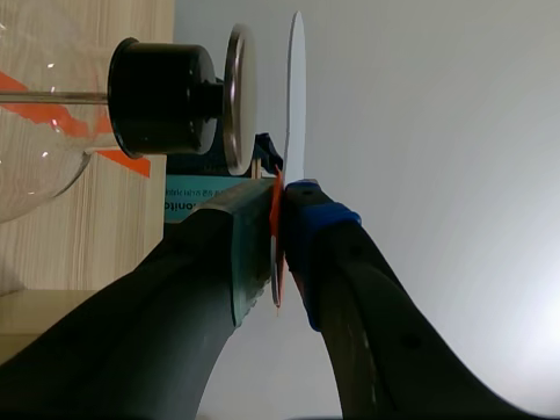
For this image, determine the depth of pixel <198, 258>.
87 millimeters

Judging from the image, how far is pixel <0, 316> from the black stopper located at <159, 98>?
165 millimeters

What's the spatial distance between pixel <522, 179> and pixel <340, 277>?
1214 millimeters

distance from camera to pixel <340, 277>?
83 millimeters

